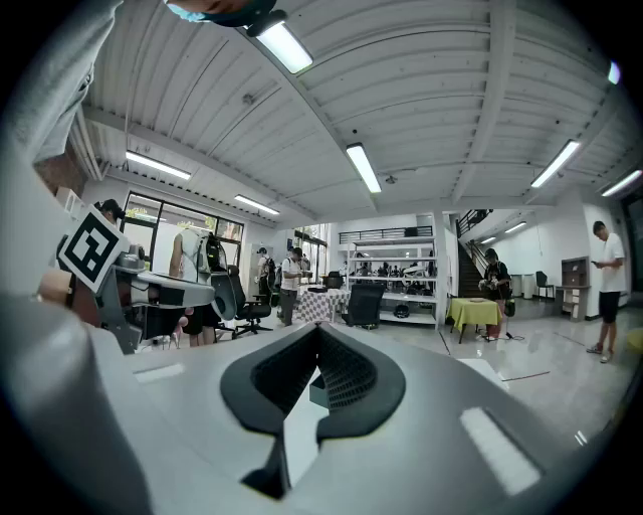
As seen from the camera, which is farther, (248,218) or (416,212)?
(248,218)

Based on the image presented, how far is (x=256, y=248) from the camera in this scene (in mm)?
4655

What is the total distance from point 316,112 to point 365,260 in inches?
116.92

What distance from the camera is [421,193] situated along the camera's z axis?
305.7 centimetres

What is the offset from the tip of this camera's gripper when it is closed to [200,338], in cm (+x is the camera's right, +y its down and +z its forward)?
(-120.0, 82.9, 108.6)

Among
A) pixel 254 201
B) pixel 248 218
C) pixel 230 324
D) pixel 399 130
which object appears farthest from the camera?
pixel 248 218

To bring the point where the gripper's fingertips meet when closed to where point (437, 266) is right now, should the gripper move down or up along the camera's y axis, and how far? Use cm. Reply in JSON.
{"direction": "down", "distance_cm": 27.1}

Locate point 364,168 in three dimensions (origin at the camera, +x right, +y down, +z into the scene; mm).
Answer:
(637, -1179, 1956)

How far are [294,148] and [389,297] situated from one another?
3.438 m

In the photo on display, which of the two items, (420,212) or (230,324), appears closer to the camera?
(230,324)

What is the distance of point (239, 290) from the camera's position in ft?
7.639

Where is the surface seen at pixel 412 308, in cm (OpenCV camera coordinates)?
(234.0, 141.9, 335.2)

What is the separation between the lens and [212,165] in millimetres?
2212

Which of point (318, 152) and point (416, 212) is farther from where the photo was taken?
point (416, 212)

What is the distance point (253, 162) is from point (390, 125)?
7.556ft

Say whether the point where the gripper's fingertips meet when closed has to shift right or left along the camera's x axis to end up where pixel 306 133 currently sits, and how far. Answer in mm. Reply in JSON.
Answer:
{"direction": "left", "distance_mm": 163}

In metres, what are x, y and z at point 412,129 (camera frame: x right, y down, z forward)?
(1.229, -1.616, 1.497)

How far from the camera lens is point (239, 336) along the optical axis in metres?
2.139

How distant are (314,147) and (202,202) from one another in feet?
12.045

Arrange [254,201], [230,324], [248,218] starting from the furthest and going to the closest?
[248,218]
[254,201]
[230,324]

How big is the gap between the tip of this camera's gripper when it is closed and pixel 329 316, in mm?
2248

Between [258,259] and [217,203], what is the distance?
2161mm

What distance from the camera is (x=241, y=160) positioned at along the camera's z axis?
235.1 cm

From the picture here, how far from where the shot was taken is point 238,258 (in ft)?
16.451

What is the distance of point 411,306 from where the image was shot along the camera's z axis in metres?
3.408

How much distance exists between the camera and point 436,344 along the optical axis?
74.36 inches

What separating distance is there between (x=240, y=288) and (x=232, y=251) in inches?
119.01
